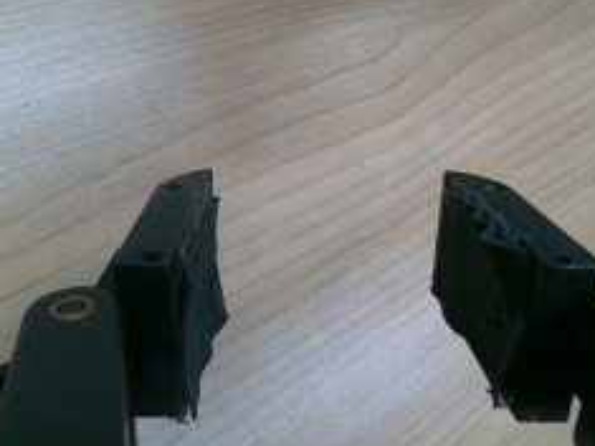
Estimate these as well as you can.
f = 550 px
1. I need the actual distance from the point at (41, 155) to the point at (231, 19), not the on-screen one. Use mm. Answer in JSON.
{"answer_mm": 61}
2. I need the actual distance from the point at (494, 282) to the point at (297, 72), not the on-screen one. Use mm. Answer in JSON.
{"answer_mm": 93}
3. I need the actual distance from the point at (191, 224) to the point at (525, 8), not the on-screen one. Use mm. Answer in JSON.
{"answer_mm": 168}
4. closest to cam between the point at (494, 282) and the point at (41, 155)? Answer in JSON.
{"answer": "point at (494, 282)"}
